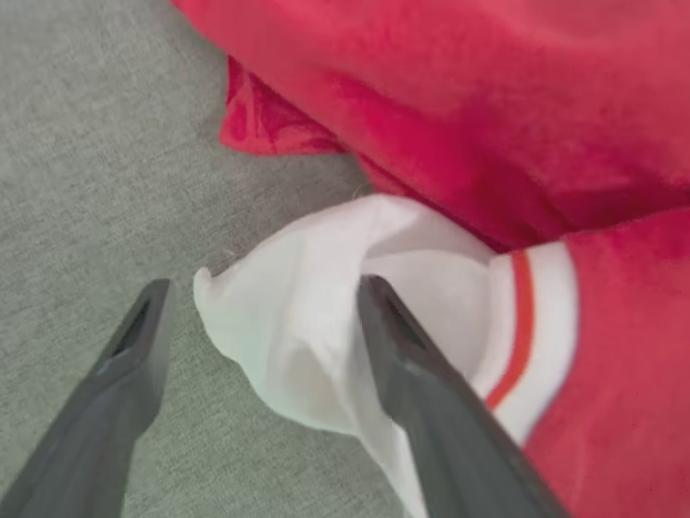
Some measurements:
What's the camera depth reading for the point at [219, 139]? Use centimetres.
14.6 cm
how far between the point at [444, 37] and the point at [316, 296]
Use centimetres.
6.5 cm
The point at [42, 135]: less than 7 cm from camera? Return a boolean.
False
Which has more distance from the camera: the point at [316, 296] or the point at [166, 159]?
The point at [166, 159]
